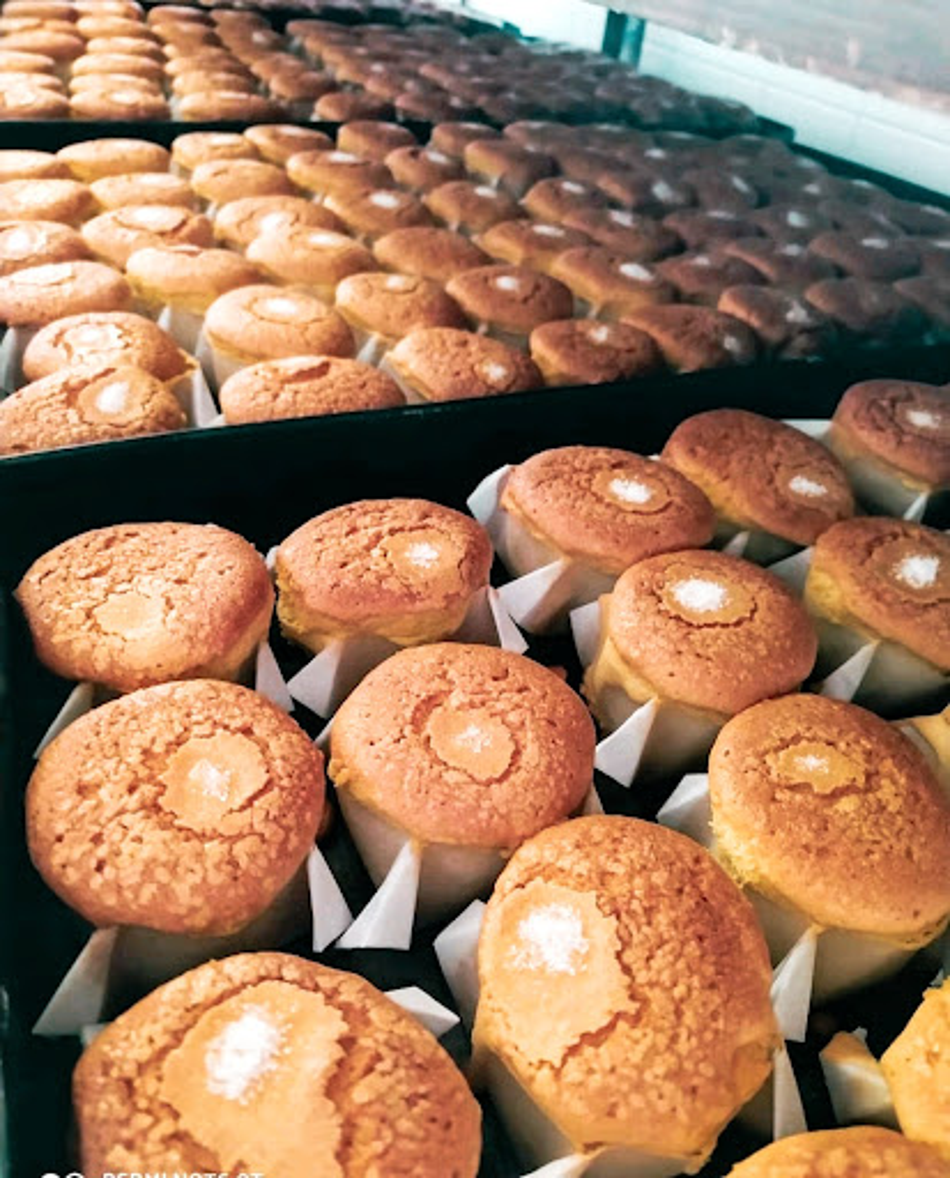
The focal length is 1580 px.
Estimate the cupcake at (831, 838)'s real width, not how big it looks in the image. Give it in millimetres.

68 millimetres

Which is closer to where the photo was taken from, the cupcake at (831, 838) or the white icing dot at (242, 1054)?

the white icing dot

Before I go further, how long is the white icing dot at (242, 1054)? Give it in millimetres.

18 millimetres

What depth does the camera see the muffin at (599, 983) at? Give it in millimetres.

323 millimetres

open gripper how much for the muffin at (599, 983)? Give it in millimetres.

71 millimetres

